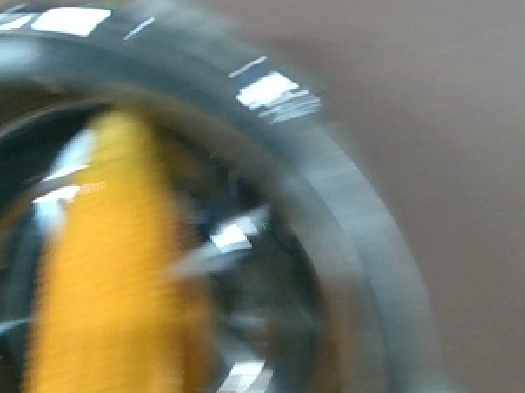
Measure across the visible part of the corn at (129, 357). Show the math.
Real span ≈ 5.3 cm
Edge pixels: (32, 344), (185, 366)
Apparent span = √((185 − 32)² + (366 − 344)²) = 155 px
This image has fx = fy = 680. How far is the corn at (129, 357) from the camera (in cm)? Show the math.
Depth = focal length × real span ÷ apparent span = 680 × 5.3 ÷ 155 = 23.3 cm
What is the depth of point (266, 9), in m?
0.319
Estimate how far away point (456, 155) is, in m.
0.324
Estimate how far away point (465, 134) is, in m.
0.322
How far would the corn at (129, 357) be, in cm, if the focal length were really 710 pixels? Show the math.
Depth = focal length × real span ÷ apparent span = 710 × 5.3 ÷ 155 = 24.3 cm
